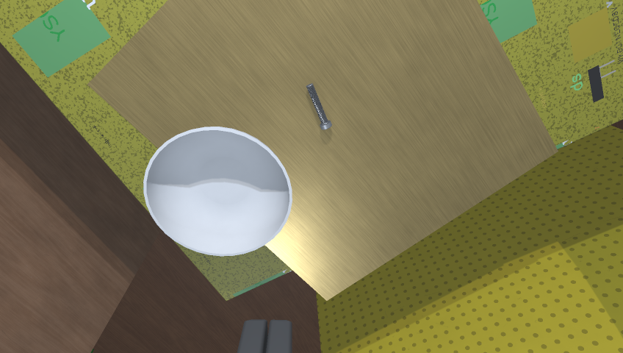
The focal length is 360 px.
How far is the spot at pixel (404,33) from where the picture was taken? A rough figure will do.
353 mm.

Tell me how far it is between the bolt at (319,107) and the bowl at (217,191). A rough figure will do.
152 mm.

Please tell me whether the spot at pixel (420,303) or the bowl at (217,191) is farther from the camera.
The spot at pixel (420,303).

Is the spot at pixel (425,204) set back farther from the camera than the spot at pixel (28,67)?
Yes.

